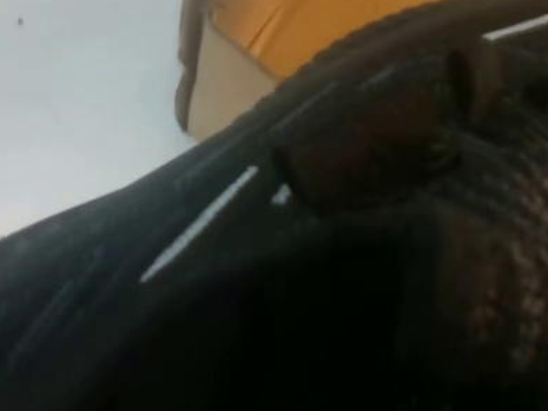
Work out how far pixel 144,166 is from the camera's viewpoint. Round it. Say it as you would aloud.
thirty-seven centimetres

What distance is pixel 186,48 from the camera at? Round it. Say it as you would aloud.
twenty-six centimetres

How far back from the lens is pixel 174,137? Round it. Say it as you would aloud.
thirty-seven centimetres

